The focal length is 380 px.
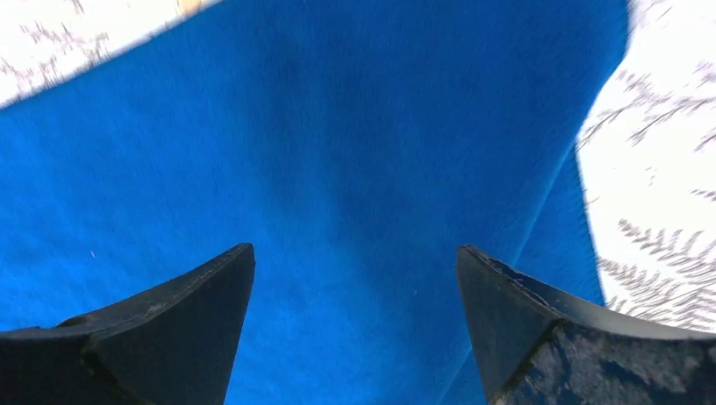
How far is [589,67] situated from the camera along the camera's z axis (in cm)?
15.6

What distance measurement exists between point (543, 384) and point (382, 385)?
0.181 meters

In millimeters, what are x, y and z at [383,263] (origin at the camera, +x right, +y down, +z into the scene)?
(14, 33, 208)

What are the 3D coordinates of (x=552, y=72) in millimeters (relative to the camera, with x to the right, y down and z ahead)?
(81, -55, 159)

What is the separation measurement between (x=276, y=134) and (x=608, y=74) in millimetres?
150

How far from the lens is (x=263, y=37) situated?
177mm

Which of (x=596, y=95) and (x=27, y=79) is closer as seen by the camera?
(x=596, y=95)

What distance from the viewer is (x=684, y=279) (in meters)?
0.181

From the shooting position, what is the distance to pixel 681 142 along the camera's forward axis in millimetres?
160

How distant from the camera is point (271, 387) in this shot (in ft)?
0.861

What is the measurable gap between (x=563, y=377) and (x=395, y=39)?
5.63 inches

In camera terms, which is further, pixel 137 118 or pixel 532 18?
pixel 137 118

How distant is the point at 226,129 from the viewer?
197 millimetres

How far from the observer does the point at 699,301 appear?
0.601ft

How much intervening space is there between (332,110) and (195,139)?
0.079m

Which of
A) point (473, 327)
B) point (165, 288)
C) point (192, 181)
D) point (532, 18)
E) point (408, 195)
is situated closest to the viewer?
point (165, 288)

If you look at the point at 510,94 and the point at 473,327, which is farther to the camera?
the point at 510,94

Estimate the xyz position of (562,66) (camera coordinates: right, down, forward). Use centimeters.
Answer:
(8.5, -5.7, 15.7)

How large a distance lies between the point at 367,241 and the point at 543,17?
0.424 feet

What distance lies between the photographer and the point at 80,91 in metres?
0.206

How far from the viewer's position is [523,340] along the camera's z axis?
0.089 m

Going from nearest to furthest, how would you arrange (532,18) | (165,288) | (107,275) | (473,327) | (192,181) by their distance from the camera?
(165,288) → (473,327) → (532,18) → (192,181) → (107,275)
